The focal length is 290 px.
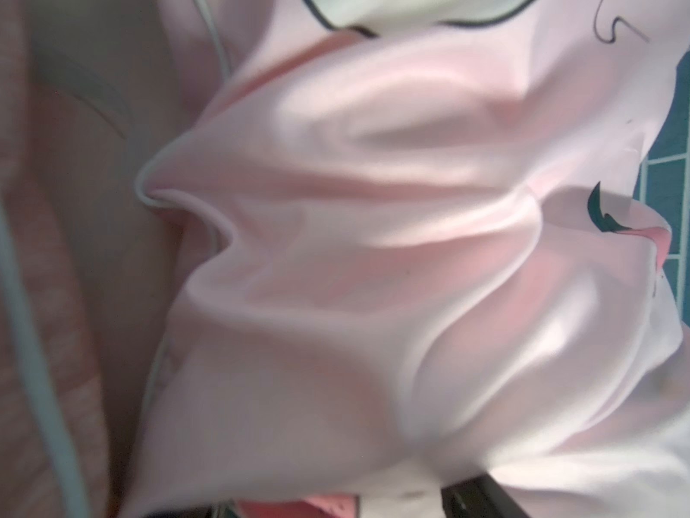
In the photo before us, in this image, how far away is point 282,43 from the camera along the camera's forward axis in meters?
0.065

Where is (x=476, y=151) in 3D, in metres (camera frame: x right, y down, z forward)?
(0.031, -0.023, 0.069)

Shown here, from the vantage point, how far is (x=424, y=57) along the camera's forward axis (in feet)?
0.216

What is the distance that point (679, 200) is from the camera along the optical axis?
394 millimetres

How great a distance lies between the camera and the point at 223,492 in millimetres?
68

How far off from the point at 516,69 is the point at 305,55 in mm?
53

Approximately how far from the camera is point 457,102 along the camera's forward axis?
0.072 m

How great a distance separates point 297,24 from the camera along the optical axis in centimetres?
6.3

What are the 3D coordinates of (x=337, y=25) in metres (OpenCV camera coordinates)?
(-0.002, -0.047, 0.064)

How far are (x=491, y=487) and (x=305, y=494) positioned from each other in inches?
1.76

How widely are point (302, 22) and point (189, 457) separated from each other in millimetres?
100

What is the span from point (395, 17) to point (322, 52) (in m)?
0.017

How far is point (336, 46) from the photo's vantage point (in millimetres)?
66

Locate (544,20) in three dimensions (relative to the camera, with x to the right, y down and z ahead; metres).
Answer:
(0.050, -0.056, 0.075)

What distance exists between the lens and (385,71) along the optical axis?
0.065m

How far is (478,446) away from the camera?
2.92 inches
